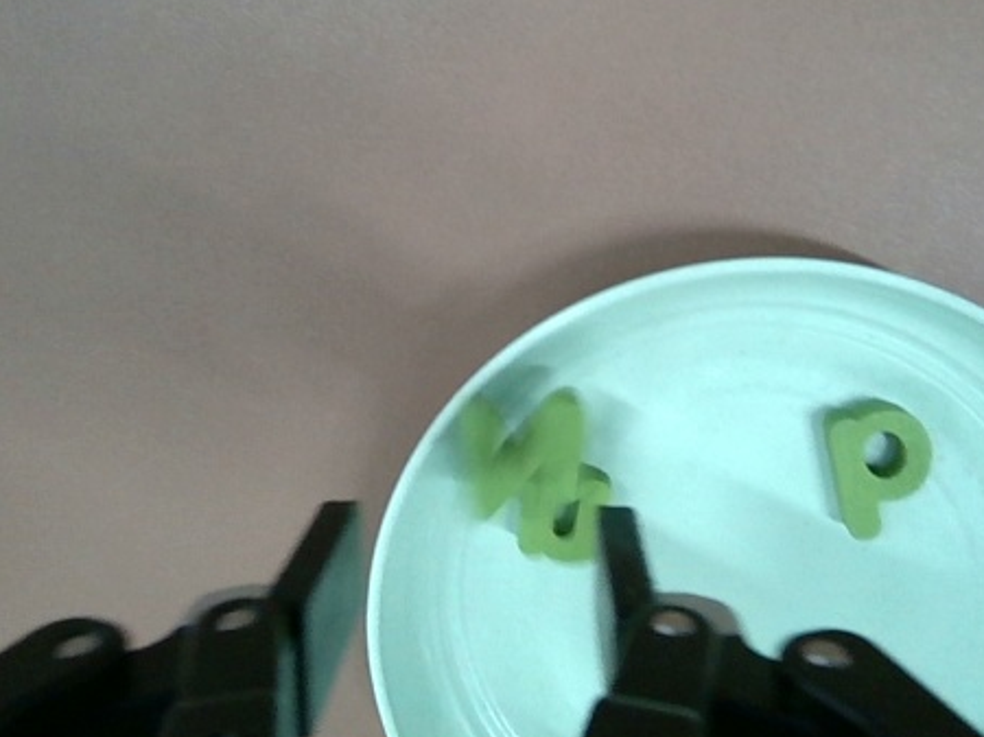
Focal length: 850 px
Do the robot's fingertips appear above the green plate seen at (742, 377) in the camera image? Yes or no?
no

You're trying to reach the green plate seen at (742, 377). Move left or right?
right

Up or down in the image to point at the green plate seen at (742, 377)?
up

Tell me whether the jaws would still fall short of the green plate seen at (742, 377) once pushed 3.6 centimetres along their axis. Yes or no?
yes

